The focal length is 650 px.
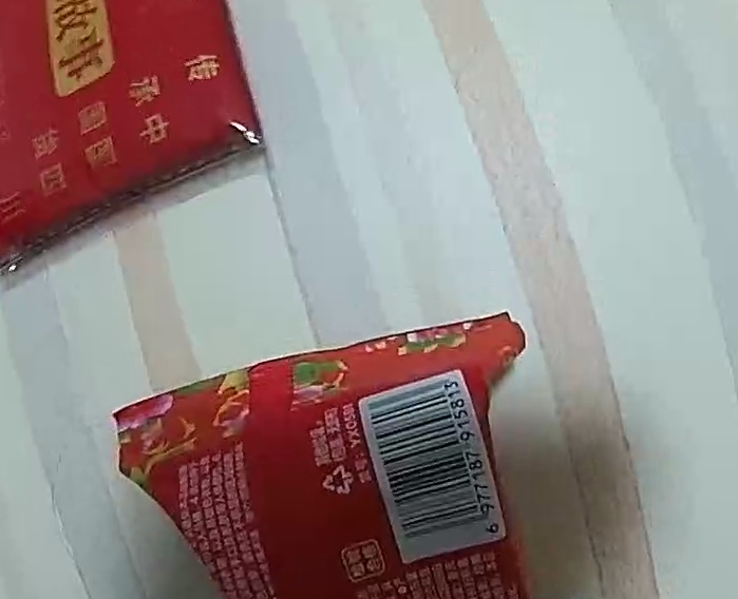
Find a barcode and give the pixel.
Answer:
[432,462]

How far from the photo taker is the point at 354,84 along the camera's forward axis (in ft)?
0.476

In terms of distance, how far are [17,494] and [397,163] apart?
13.0 cm

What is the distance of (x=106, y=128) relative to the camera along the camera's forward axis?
146mm

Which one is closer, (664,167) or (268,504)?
(268,504)

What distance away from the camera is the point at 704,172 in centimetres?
13.0

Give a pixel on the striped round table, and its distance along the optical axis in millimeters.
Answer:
(521, 104), 138 millimeters

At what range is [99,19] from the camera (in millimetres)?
150

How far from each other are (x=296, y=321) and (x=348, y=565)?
5.7 cm

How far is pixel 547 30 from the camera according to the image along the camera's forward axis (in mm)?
139

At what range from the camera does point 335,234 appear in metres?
0.143

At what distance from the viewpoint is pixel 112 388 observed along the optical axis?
150 millimetres

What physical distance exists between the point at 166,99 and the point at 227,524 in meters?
0.097

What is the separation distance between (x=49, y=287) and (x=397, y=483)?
106mm

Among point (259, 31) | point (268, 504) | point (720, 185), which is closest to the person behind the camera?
point (268, 504)

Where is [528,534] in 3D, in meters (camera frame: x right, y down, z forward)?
(0.034, 0.050, 0.130)

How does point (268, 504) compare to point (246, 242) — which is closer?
point (268, 504)

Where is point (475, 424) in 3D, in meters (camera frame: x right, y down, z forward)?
(0.019, 0.022, 0.114)

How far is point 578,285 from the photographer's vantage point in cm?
13.3

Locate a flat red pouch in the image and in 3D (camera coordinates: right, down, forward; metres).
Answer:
(109,41), at (-0.065, -0.069, 0.148)
